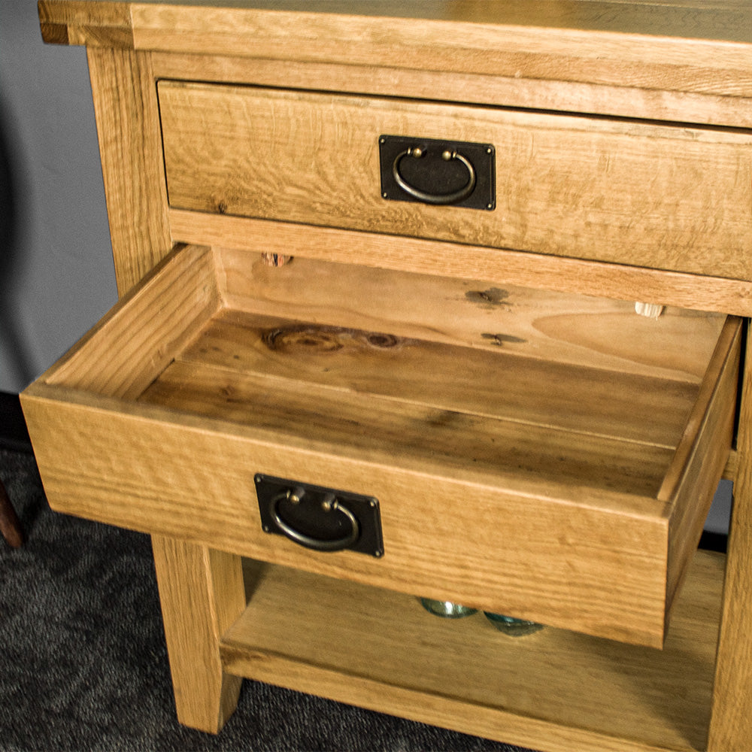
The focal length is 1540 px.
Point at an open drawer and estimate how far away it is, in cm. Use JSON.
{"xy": [406, 425], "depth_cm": 127.1}
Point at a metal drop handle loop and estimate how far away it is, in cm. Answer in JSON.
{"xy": [310, 538], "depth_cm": 116.8}
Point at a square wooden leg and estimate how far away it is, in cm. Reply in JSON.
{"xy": [198, 627], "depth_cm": 147.3}
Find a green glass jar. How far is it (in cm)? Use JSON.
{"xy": [512, 625], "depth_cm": 147.7}
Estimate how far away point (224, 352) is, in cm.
137.9
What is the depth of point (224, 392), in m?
1.318
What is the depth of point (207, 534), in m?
1.192
